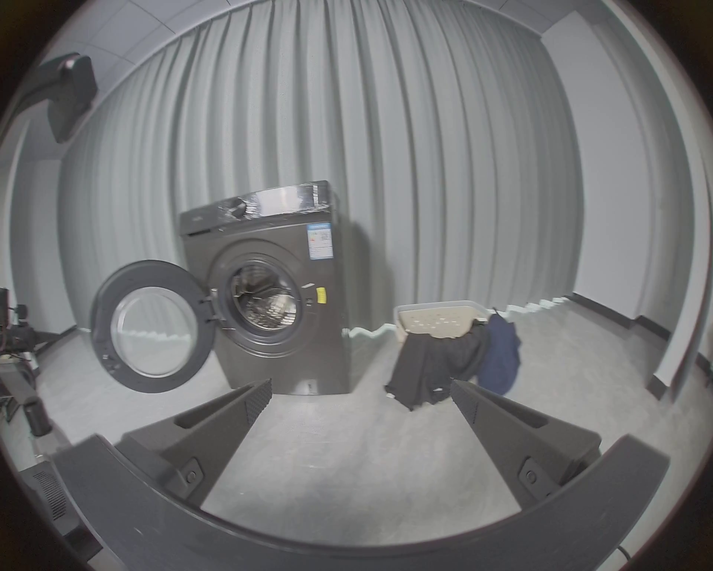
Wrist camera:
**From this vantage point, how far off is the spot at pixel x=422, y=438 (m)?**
0.552 metres from the camera.

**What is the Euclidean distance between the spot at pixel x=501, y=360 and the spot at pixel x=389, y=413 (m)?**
approx 0.464 metres

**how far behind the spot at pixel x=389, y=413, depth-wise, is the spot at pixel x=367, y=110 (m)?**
It's 0.210 metres deeper.

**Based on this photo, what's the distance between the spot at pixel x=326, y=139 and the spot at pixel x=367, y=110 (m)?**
Looks like 0.313 metres.

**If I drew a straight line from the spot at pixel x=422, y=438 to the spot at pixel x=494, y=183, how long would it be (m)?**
It's about 1.445 metres.

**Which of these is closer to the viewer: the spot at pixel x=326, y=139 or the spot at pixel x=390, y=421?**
The spot at pixel x=390, y=421 is closer.

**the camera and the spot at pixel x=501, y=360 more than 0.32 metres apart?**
Yes

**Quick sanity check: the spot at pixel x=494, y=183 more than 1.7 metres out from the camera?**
No

